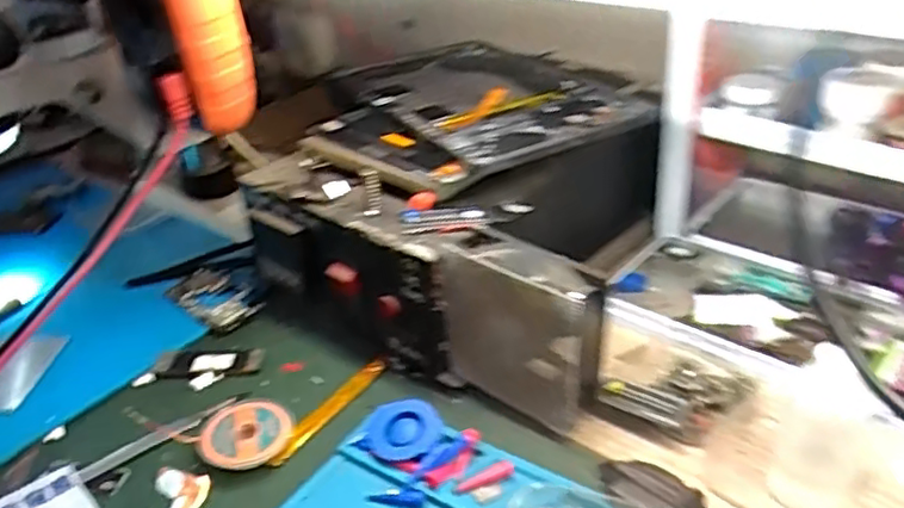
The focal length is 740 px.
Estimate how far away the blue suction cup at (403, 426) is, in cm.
36.8
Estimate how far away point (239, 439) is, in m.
0.38
